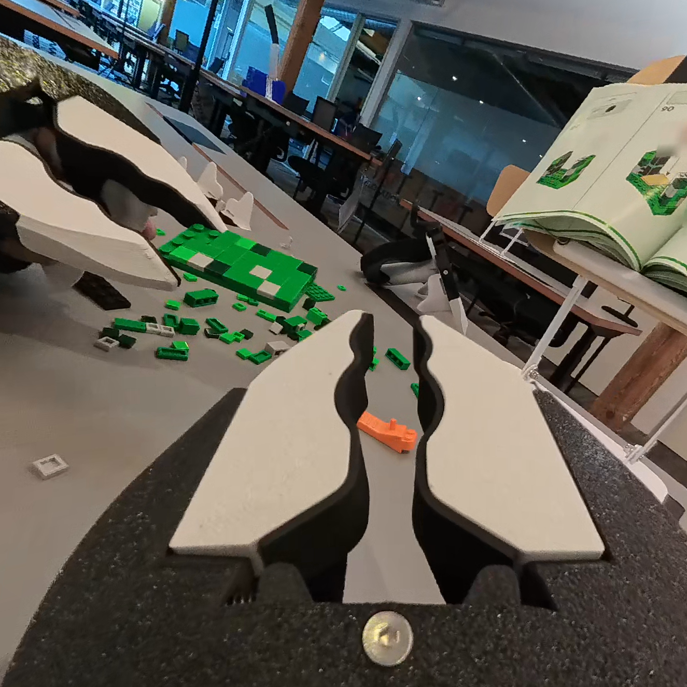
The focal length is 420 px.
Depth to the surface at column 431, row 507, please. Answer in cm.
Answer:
7
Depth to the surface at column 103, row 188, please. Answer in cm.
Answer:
23
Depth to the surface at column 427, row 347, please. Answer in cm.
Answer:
11
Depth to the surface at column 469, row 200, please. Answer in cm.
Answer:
468
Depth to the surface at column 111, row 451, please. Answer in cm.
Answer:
19
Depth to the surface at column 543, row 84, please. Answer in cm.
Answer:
401
